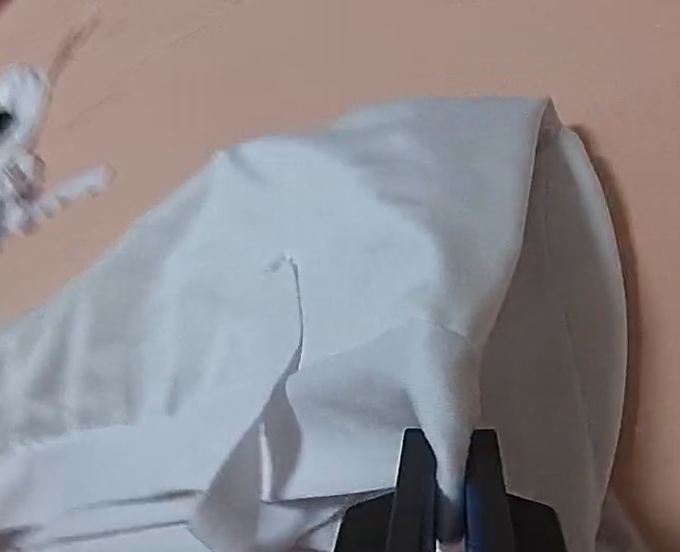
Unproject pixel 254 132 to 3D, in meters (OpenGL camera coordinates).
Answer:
(-0.043, 0.069, -0.307)

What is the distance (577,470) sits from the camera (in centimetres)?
14.2

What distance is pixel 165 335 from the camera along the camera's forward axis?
24.8cm

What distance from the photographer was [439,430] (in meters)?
0.116

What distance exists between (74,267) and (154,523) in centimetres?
20.9

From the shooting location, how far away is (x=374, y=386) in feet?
0.490

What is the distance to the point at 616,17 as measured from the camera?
211mm

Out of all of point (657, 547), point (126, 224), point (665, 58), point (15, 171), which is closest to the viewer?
point (657, 547)

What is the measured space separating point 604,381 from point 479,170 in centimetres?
6.9

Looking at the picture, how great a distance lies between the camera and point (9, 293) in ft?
1.364

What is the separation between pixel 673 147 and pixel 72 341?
0.253m

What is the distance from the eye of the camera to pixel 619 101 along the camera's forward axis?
0.647 ft

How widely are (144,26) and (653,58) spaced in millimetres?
400

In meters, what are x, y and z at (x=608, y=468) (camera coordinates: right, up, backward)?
(0.065, -0.048, -0.144)

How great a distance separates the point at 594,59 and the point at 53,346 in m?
0.258

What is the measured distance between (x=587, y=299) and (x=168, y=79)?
1.053ft

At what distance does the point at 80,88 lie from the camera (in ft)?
1.623

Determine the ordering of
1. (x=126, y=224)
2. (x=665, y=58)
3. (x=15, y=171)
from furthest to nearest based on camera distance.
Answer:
(x=15, y=171) > (x=126, y=224) > (x=665, y=58)

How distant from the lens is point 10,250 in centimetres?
44.6

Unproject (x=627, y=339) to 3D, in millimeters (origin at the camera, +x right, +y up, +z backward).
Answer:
(75, -17, -157)

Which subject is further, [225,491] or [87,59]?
[87,59]

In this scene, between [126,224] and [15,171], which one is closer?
[126,224]
